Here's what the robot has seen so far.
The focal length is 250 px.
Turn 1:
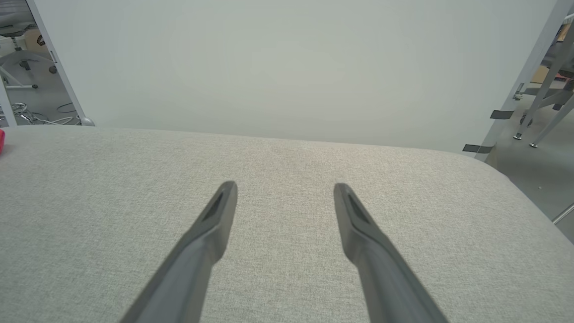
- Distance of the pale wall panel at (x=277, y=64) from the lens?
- 22.9 inches
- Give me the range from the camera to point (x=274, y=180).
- 13.6 inches
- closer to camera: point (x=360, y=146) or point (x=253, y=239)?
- point (x=253, y=239)
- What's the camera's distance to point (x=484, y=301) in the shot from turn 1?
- 8.8 inches
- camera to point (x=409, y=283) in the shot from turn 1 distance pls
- 2.5 inches
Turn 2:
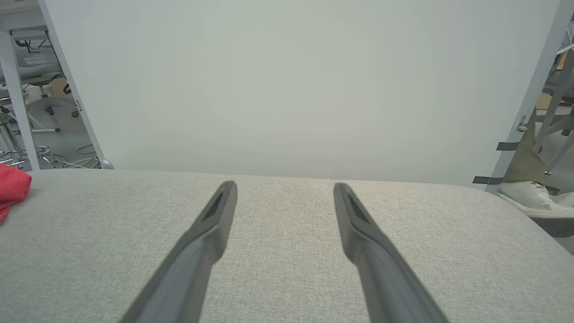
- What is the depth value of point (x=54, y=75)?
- 77.4 inches
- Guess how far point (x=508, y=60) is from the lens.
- 19.6 inches
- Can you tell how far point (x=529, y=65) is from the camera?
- 19.4 inches
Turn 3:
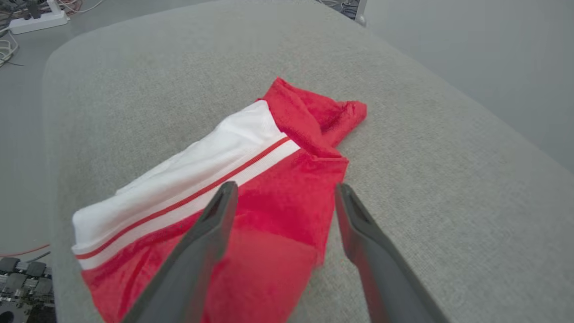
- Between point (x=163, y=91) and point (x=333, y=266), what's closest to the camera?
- point (x=333, y=266)
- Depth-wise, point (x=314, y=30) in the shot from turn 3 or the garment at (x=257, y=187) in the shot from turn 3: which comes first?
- the garment at (x=257, y=187) in the shot from turn 3
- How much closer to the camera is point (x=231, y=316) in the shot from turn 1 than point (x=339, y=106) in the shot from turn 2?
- 15.7 inches
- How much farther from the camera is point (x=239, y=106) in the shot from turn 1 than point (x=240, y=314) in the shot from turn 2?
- 17.0 inches
